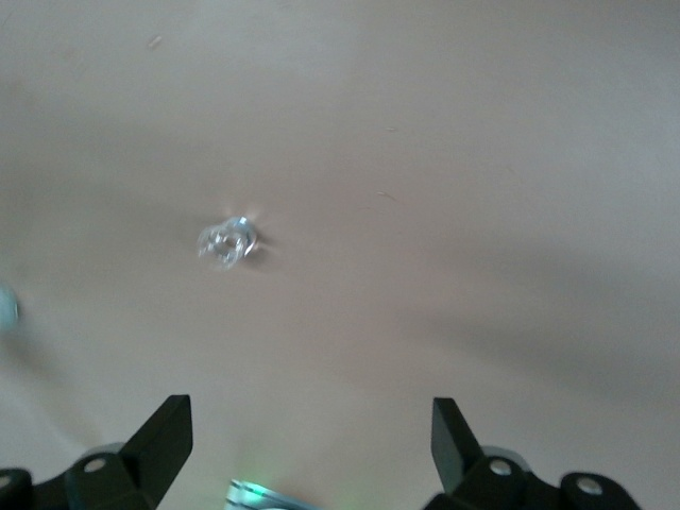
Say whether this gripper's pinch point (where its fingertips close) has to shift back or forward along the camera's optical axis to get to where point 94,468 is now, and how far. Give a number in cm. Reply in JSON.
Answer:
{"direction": "back", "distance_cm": 6.1}

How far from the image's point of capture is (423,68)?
41.4 centimetres

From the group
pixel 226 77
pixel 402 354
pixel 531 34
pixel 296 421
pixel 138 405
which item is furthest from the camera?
pixel 138 405

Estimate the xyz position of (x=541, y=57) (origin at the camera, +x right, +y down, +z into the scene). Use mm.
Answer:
(192, -192, 394)

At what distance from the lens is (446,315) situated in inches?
19.35

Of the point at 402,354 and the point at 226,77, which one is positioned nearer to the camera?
the point at 226,77

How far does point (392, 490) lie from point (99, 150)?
60.3cm

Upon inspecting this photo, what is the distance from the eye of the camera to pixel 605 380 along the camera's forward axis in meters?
0.48

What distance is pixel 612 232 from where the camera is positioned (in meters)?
0.43

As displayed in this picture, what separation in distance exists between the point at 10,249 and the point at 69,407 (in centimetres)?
26.3

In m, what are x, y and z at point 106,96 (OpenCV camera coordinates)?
(-0.277, -0.189, 0.479)

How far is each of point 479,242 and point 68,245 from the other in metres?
0.53

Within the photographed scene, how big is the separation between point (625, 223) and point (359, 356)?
1.098 feet

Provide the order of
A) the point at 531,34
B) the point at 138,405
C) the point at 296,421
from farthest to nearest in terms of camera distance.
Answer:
the point at 138,405, the point at 296,421, the point at 531,34

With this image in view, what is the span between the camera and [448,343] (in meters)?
0.50

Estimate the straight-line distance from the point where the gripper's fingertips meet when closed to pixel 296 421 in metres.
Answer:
0.45

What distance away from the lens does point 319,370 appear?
0.55 metres

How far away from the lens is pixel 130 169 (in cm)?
50.3

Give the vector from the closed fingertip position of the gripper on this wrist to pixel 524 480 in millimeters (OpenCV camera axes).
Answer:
(55, -5, -64)

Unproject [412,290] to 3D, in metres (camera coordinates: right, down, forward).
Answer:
(0.083, 0.040, 0.489)

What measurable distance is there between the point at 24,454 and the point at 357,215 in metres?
0.72

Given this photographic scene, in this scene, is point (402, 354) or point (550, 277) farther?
point (402, 354)

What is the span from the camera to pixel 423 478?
57.2cm

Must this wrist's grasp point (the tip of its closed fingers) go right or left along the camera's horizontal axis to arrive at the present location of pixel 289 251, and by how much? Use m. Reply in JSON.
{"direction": "left", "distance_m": 0.053}

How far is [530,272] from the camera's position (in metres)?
0.46

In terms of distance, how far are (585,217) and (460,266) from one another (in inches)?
5.46

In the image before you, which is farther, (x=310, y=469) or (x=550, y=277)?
(x=310, y=469)
